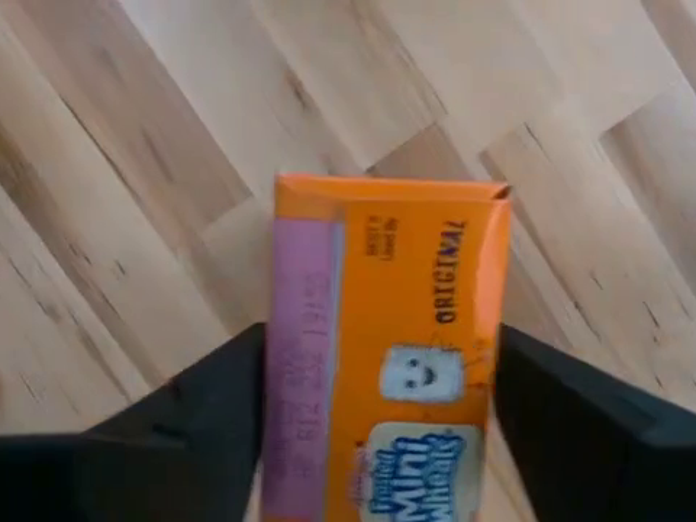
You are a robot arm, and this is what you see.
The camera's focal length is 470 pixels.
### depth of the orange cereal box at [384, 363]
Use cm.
8.4

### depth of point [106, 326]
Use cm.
20.5

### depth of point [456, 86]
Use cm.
19.8

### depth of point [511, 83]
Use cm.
19.8

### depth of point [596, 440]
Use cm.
6.6

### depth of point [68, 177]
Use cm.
20.0

